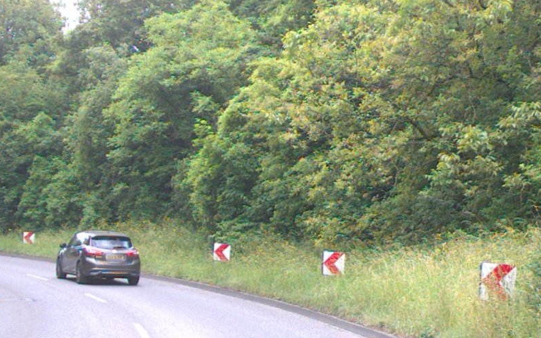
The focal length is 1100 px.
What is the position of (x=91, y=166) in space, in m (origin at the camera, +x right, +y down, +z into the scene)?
(-8.31, -0.07, 53.10)

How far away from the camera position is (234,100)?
134 feet

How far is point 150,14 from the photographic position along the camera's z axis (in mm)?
56374

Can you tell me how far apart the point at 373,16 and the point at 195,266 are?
994 centimetres

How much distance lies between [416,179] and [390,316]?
465 inches

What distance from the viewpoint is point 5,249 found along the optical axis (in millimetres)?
52530

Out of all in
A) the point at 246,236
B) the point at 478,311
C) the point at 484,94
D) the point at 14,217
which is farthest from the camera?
the point at 14,217

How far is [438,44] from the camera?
2480 cm

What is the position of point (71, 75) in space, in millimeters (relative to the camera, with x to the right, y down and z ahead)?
(-10288, -4620, 59678)

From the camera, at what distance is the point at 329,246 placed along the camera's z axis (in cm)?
3050

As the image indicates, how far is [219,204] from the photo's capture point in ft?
134

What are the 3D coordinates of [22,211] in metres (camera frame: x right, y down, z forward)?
(-12.56, 2.12, 58.17)

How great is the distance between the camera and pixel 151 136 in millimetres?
48723

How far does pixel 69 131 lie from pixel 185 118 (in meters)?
10.4

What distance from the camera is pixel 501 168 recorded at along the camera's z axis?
23.2 m

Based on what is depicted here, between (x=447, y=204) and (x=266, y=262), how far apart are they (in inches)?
353

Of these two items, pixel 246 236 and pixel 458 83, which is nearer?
pixel 458 83

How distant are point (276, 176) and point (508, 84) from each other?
1128 centimetres

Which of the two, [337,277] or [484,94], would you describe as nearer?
[337,277]

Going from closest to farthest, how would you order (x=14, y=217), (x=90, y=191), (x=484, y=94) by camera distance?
1. (x=484, y=94)
2. (x=90, y=191)
3. (x=14, y=217)

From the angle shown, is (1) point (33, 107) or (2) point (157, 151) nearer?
(2) point (157, 151)

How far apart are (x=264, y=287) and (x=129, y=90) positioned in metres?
20.0

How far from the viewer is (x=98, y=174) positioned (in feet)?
174
